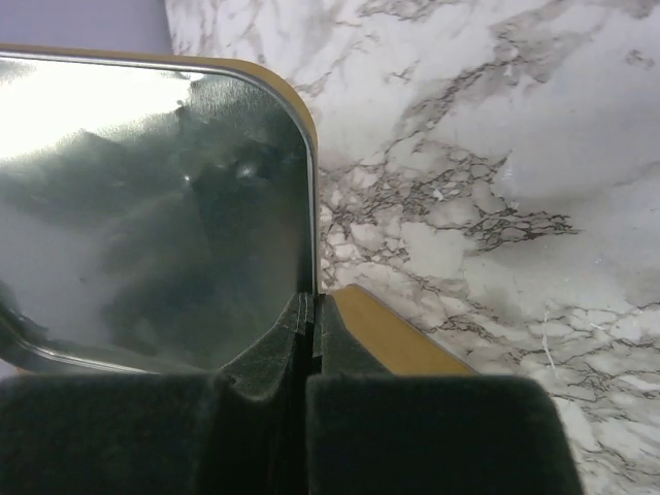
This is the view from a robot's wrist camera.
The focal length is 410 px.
Tell me the distance from the viewpoint to point <139, 131>. [m] Just the number.

0.129

Tell me the distance from the viewpoint to point <463, 158>. [m] Just the number.

0.257

Tell me the distance from the viewpoint to point <23, 264>. [m] Just the number.

0.177

Tell me the distance from the viewpoint to point <173, 124>. [m] Just the number.

0.121

Tell me the distance from the viewpoint to point <426, 71>. [m] Just the number.

0.265

Tell me the distance from the viewpoint to point <139, 325>. [m] Just the number.

0.191

